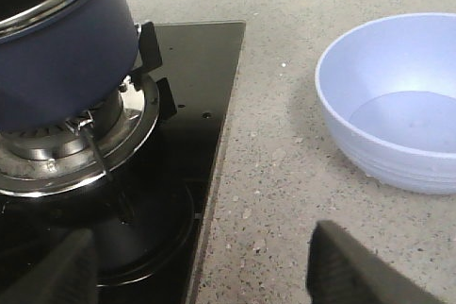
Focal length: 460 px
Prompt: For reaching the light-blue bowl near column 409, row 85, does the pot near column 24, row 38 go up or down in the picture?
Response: Down.

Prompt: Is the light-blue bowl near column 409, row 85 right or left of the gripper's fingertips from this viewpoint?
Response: Right.

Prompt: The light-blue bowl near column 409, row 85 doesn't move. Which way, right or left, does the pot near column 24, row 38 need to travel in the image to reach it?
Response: Right.

